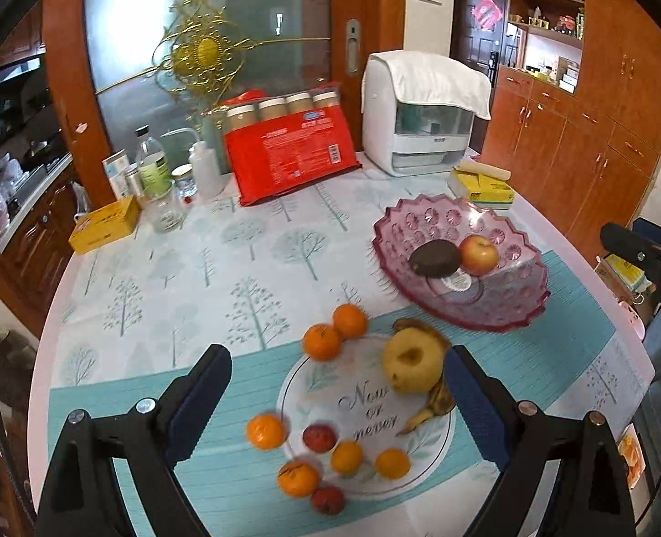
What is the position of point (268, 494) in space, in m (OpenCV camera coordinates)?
(-0.065, 0.233, 0.214)

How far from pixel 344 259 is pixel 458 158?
459mm

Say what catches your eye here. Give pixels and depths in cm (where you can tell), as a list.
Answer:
- yellow box (105, 225): 46.9 cm
- pink glass fruit bowl (509, 309)
- dark avocado (435, 258): 37.9 cm
- red-yellow apple (478, 255): 37.7 cm
- yellow pear (411, 364): 26.8 cm
- towel (434, 82): 46.1 cm

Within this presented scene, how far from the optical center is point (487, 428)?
6.8 cm

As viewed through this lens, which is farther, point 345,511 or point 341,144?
point 341,144

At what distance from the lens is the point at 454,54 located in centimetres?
227.9

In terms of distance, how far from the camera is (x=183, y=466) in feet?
0.738

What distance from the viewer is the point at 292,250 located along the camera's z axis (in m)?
0.461

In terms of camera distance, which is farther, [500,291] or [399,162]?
[399,162]

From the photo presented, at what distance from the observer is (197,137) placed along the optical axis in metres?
0.502

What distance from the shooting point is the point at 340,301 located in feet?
1.278

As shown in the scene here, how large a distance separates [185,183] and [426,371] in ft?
2.037

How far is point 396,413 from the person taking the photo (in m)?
0.279

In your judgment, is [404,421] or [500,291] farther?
[500,291]

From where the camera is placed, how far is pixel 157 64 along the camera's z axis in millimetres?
430

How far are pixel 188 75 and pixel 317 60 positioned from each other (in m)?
0.319

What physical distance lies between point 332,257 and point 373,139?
0.346 m

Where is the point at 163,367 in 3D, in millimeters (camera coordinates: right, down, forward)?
(-223, 132, 311)
